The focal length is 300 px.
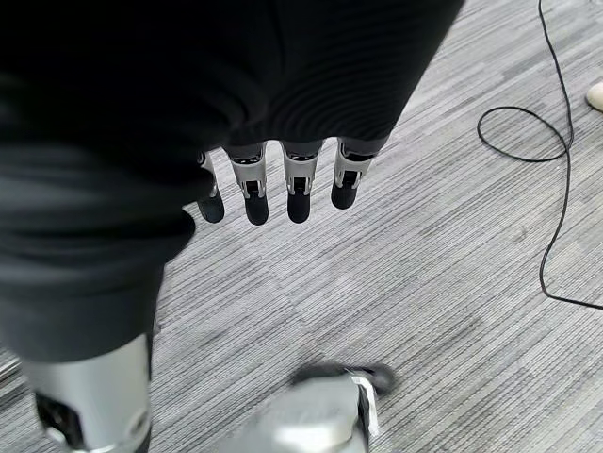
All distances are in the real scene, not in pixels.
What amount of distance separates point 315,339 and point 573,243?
541 millimetres

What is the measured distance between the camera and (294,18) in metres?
0.053

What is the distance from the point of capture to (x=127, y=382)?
3.49 inches

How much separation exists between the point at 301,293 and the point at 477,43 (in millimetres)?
779

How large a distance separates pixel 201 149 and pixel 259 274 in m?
0.599

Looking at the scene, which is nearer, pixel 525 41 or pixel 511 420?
pixel 511 420

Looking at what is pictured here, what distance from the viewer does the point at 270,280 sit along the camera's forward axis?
2.116ft

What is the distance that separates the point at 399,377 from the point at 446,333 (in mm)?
121

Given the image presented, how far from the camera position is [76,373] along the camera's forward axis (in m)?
0.075

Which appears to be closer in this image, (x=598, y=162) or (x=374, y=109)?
(x=374, y=109)

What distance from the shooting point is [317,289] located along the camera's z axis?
624 mm

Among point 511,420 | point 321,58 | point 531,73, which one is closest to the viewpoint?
point 321,58

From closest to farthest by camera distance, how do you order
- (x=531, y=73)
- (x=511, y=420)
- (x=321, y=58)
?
(x=321, y=58)
(x=511, y=420)
(x=531, y=73)

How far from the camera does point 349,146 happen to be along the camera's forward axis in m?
0.121

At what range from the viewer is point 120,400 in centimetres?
8.8

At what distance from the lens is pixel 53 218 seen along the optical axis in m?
0.055

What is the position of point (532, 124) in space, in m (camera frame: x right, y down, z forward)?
(0.560, -0.266, 0.675)

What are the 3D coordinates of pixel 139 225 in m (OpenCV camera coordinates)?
(-0.031, -0.003, 0.063)

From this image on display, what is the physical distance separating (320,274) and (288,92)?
0.575m

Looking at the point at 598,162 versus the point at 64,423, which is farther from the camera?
the point at 598,162

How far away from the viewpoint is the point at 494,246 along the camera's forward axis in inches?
23.63

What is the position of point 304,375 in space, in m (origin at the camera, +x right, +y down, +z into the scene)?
(0.035, 0.262, 0.581)

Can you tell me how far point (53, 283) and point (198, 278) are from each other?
2.091 feet
